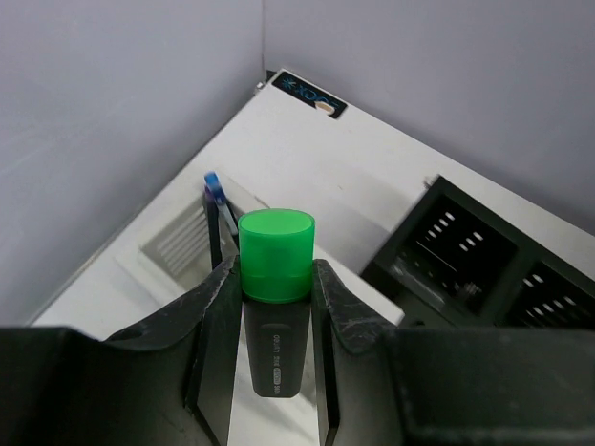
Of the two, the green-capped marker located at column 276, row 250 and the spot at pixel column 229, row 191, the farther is the spot at pixel column 229, row 191.
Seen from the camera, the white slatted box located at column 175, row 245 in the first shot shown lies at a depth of 311 mm.
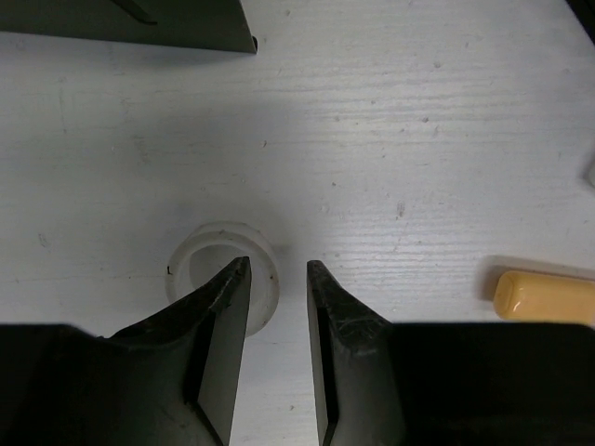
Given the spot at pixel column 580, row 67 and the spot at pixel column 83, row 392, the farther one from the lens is the spot at pixel column 580, row 67.
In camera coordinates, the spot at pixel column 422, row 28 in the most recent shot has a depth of 151 mm.
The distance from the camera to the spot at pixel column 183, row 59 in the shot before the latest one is 400 mm.
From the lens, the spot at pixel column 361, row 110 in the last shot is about 159 mm away.
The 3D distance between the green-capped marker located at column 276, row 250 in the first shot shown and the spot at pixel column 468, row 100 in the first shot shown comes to 402 mm.
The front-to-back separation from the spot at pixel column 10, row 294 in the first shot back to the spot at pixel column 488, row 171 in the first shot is 136 mm.
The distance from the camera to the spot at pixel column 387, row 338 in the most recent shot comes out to 36 mm.
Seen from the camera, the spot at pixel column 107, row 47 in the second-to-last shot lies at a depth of 308 mm.
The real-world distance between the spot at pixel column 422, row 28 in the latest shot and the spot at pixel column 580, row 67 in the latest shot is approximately 71 mm.
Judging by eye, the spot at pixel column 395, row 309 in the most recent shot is 181 mm from the camera.
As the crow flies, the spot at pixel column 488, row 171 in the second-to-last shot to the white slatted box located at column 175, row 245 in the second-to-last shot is 412 mm.
